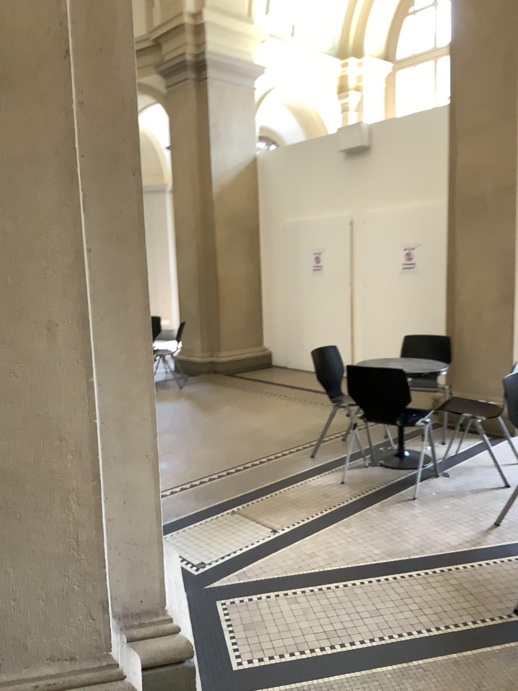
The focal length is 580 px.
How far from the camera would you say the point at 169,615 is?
225 cm

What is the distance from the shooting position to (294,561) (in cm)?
283

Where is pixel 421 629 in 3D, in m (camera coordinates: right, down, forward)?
(0.64, 1.13, 2.29)

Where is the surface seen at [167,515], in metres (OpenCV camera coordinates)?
(-0.55, 1.02, 3.42)

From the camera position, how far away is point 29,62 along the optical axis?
1.53 m

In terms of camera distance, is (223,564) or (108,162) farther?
(223,564)

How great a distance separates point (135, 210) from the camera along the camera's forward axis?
1.81 metres

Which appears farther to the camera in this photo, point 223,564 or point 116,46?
point 223,564

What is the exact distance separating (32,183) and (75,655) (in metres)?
1.39

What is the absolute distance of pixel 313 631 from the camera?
90.0 inches

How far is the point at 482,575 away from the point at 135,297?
205 centimetres

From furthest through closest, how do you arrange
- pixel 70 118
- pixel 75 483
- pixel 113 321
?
1. pixel 113 321
2. pixel 75 483
3. pixel 70 118

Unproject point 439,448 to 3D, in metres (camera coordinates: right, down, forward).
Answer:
(1.37, 0.80, 4.41)

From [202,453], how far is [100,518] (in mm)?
2792

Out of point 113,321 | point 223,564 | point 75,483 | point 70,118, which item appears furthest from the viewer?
point 223,564

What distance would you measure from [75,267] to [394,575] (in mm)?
1999

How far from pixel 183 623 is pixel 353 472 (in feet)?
6.42

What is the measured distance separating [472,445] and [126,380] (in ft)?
10.8

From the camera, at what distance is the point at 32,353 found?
1626 mm

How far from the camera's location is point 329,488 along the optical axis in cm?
376

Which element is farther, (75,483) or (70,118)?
(75,483)

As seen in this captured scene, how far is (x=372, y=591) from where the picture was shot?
8.37ft

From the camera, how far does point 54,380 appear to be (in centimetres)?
165
